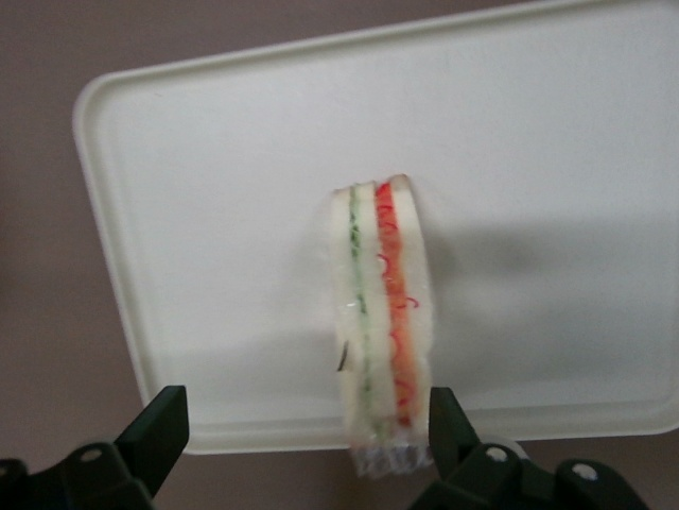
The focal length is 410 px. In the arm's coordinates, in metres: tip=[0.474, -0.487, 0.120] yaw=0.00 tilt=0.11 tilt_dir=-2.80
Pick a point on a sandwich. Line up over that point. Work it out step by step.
Sandwich: pixel (380, 329)
Going straight down, the gripper lands at: (341, 303)
Gap right in the picture ≈ 0.027 m
Gap up in the picture ≈ 0.012 m (as if seen from straight overhead; perspective puts the point's pixel below the landing spot)
Picture right, in the arm's axes = (cos(yaw), sin(yaw)) = (cos(0.00), sin(0.00)) = (1.000, 0.000)
Picture up, in the arm's axes = (-sin(yaw), cos(yaw)) = (0.000, 1.000)
Move = gap right × picture right + gap up × picture up = 0.027 × (1.000, 0.000) + 0.012 × (0.000, 1.000) = (0.027, 0.012) m
Target = tip + move = (0.474, -0.487) + (0.027, 0.012) = (0.501, -0.475) m
Distance to move = √(0.027² + 0.012²) = 0.030 m
Lined up already (within 0.02 m)? 0.030 ≥ 0.02, so no
